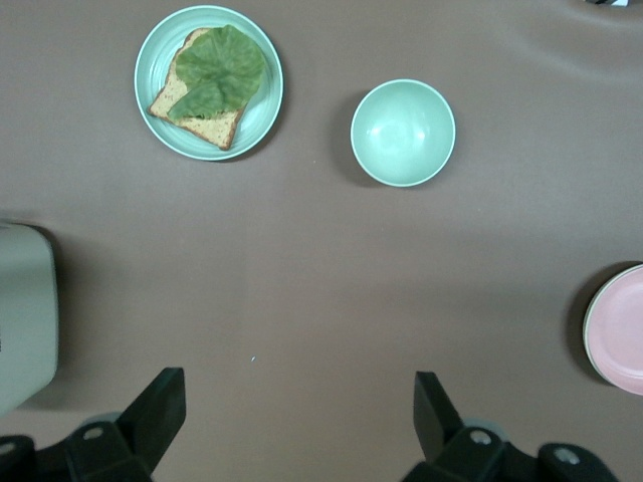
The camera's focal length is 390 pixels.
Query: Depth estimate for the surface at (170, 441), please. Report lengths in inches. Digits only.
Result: 5.5
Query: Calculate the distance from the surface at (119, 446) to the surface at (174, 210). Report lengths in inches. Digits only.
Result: 19.7
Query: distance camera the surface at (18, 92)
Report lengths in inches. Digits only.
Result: 21.1
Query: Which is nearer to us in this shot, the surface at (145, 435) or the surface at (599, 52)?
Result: surface at (145, 435)
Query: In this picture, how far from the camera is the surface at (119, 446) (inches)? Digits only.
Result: 3.9
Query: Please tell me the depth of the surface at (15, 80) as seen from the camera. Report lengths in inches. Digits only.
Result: 21.1
